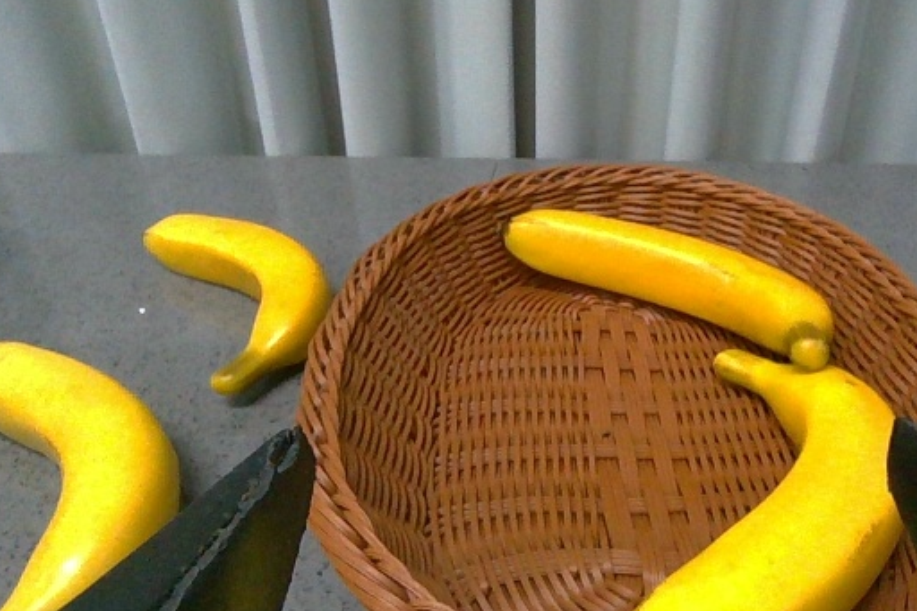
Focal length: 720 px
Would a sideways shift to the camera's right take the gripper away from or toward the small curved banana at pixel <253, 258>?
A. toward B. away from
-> B
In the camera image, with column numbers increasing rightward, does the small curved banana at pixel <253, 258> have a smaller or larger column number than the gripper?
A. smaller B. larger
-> A
